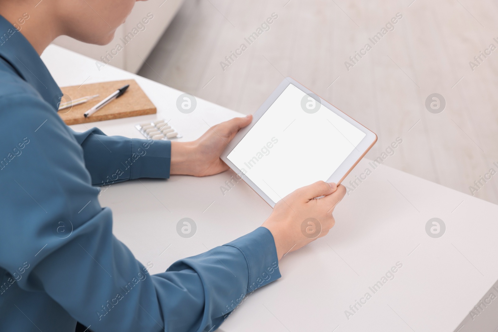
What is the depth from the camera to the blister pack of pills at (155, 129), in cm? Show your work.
Edge pixels: (135, 126), (180, 136)
True span across the line of sight: about 12.0 cm
Span in the image = sqrt((180 - 135)^2 + (136 - 126)^2) = 46 px
Focal length: about 420 px
Depth = focal length * true span / span in the image = 420 * 12.0 / 46 = 109.6 cm
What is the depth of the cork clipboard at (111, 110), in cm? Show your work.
Edge pixels: (57, 112), (149, 100)
True span across the line of sight: about 25.1 cm
Span in the image = sqrt((149 - 57)^2 + (112 - 100)^2) = 93 px
Depth = focal length * true span / span in the image = 420 * 25.1 / 93 = 113.4 cm
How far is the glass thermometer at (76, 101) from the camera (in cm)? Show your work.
Edge pixels: (58, 107), (98, 95)
True span across the line of sight: about 11.2 cm
Span in the image = sqrt((98 - 58)^2 + (107 - 95)^2) = 42 px
Depth = focal length * true span / span in the image = 420 * 11.2 / 42 = 112.0 cm
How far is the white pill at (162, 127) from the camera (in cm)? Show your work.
Edge pixels: (157, 128), (168, 124)
True span across the line of sight: about 3.0 cm
Span in the image = sqrt((168 - 157)^2 + (128 - 124)^2) = 12 px
Depth = focal length * true span / span in the image = 420 * 3.0 / 12 = 105.0 cm
